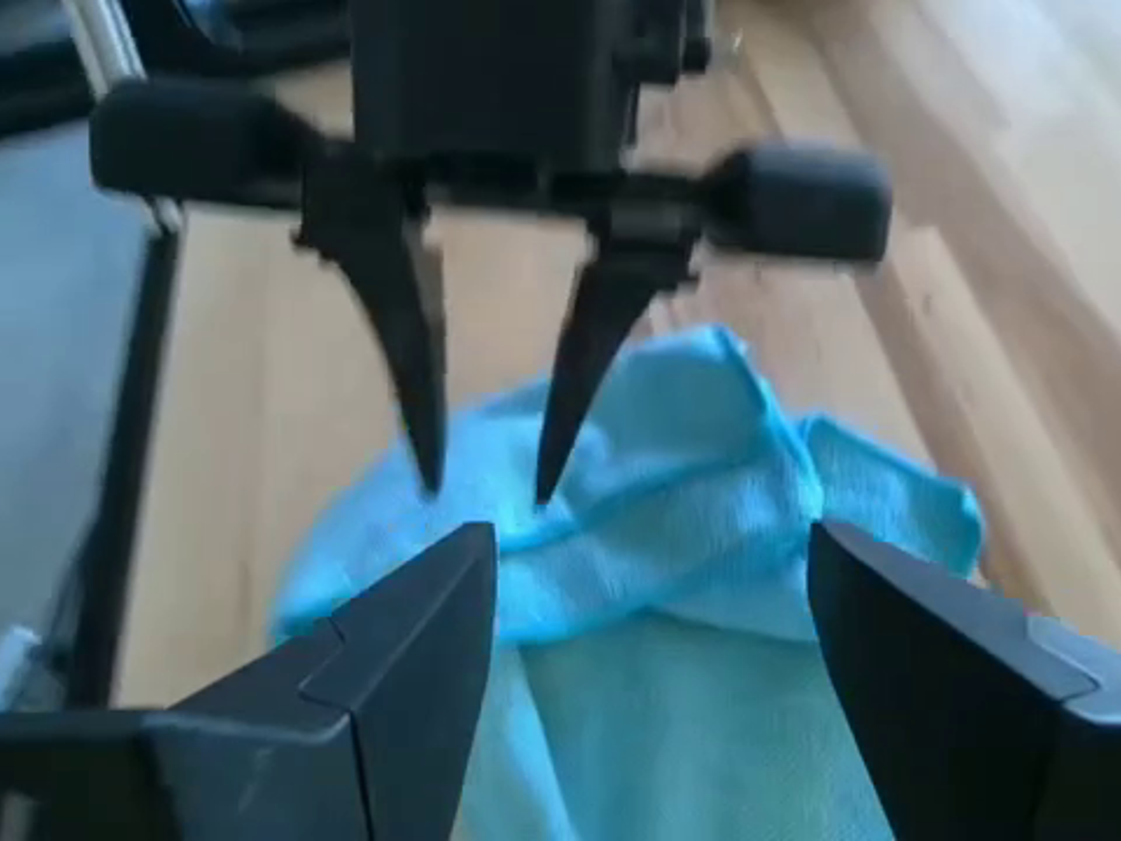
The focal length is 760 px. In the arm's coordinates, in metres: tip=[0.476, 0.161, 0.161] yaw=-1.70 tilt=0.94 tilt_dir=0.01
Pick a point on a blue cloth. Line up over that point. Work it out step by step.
Blue cloth: pixel (664, 734)
Where the gripper would land: (704, 744)
Gap right in the image ≈ -0.014 m
Gap up in the image ≈ 0.003 m
Image right, in the arm's axes = (cos(yaw), sin(yaw)) = (cos(-1.70), sin(-1.70)) = (-0.129, -0.992)
Image up, in the arm's axes = (-sin(yaw), cos(yaw)) = (0.992, -0.129)
Move = gap right × image right + gap up × image up = -0.014 × (-0.129, -0.992) + 0.003 × (0.992, -0.129) = (0.005, 0.014) m
Target = tip + move = (0.476, 0.161) + (0.005, 0.014) = (0.481, 0.175) m
Length of the move = √(0.005² + 0.014²) = 0.015 m
Lined up already (within 0.02 m)? 0.015 < 0.02, so yes
